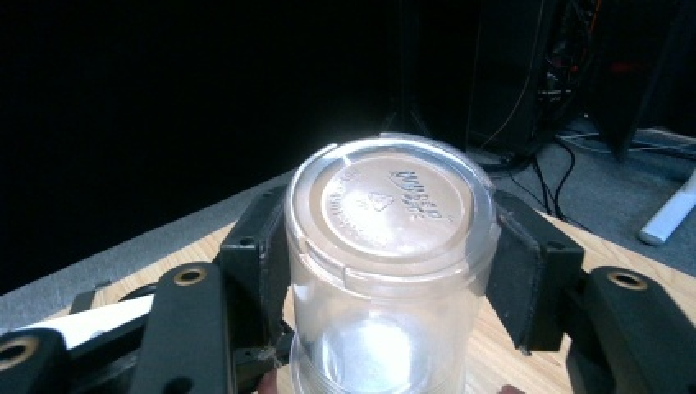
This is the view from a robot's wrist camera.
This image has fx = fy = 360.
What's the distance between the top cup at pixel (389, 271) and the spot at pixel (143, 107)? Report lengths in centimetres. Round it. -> roughly 121 centimetres
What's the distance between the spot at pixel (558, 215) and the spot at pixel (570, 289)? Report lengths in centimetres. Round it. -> roughly 149 centimetres
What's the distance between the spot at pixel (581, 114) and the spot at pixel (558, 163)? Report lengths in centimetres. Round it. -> roughly 45 centimetres
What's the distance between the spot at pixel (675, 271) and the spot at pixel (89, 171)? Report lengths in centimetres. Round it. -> roughly 134 centimetres
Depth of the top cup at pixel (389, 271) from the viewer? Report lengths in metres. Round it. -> roughly 0.08 metres
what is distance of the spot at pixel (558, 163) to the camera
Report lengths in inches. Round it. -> roughly 65 inches
